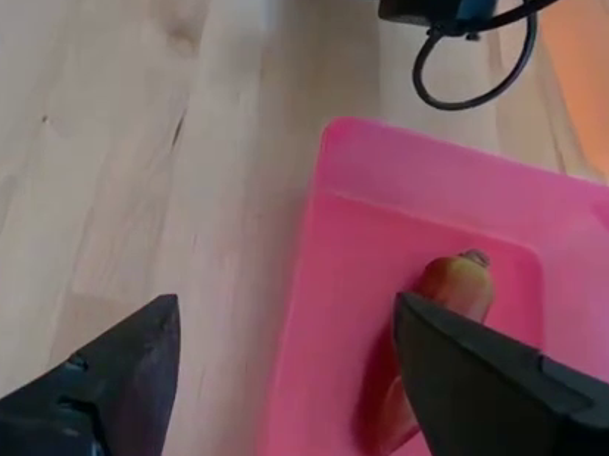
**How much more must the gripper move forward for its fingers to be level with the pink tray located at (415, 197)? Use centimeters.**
20 cm.

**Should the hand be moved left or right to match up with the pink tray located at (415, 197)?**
Right.

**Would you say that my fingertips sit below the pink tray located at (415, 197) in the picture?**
Yes.

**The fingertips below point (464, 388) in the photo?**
No.

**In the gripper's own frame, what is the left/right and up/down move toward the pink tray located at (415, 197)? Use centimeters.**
10 cm to the right, 3 cm down.

